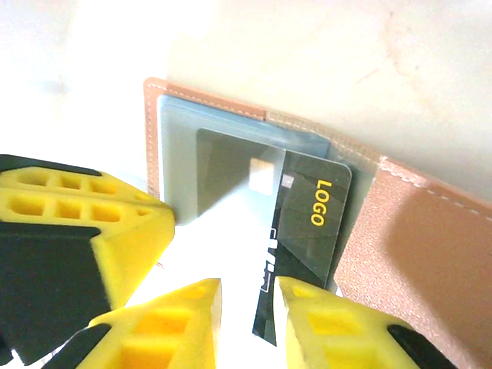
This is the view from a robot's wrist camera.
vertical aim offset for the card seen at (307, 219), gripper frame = 19 millimetres up
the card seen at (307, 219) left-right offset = 19 millimetres right
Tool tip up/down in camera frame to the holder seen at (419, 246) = up
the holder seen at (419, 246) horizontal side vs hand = right
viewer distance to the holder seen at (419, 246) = 81 millimetres
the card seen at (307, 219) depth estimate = 97 millimetres
